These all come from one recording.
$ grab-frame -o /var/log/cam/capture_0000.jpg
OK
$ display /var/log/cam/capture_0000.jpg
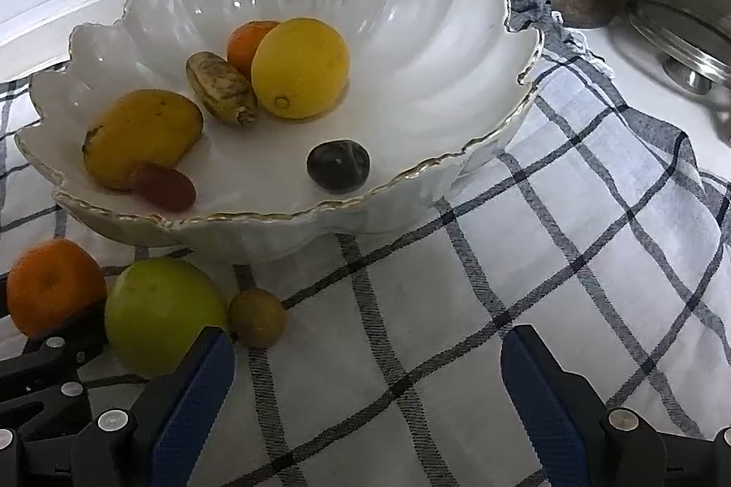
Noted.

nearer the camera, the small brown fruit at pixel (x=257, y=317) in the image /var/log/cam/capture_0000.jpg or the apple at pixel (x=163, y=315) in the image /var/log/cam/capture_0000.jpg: the apple
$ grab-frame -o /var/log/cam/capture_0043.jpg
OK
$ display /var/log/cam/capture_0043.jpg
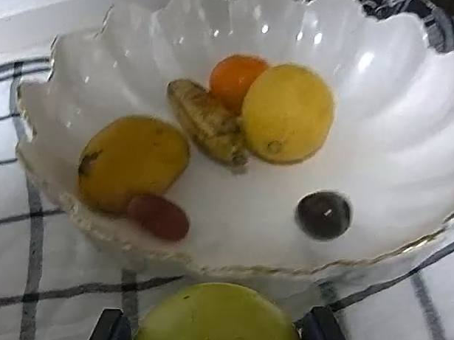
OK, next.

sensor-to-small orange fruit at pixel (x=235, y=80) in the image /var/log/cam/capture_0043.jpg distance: 0.296 m
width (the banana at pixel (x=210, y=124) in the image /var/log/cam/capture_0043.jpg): 0.030 m
